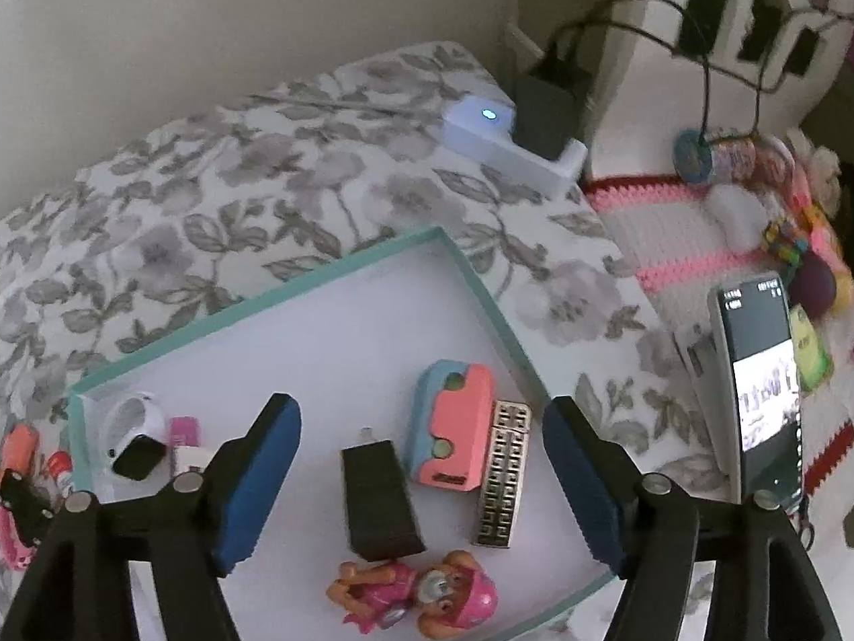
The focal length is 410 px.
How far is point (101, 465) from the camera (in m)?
0.20
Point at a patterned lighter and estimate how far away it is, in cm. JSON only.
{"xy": [502, 481], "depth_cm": 19.2}
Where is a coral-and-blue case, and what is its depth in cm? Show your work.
Position in the image: (455, 441)
Edge pixels: (410, 419), (490, 430)
Apparent size = √((490 − 410)² + (430 − 419)²) = 81 px
Real size ≈ 4.2 cm
Distance from the camera = focal length × real size / apparent size = 410 × 4.2 / 81 = 21.3 cm
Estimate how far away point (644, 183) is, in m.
0.32
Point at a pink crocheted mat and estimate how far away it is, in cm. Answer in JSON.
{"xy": [666, 233], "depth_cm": 30.2}
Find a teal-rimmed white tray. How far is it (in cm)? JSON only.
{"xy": [344, 273], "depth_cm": 25.4}
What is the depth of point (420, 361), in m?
0.24
